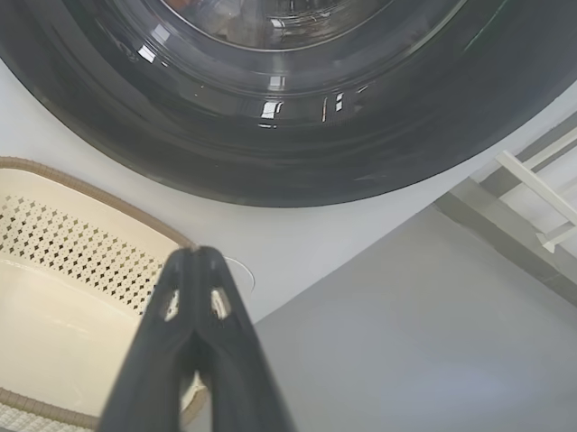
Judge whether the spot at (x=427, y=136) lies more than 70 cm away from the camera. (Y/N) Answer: N
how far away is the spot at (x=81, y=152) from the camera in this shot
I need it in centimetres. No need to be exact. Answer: 43 cm
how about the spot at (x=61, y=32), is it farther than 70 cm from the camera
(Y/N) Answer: N
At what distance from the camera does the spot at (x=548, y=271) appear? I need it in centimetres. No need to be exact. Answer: 167 cm
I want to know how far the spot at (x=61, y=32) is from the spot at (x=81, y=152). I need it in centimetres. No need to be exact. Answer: 15 cm
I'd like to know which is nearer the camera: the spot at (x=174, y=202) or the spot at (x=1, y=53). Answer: the spot at (x=1, y=53)
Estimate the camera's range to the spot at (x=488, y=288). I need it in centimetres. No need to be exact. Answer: 136 cm
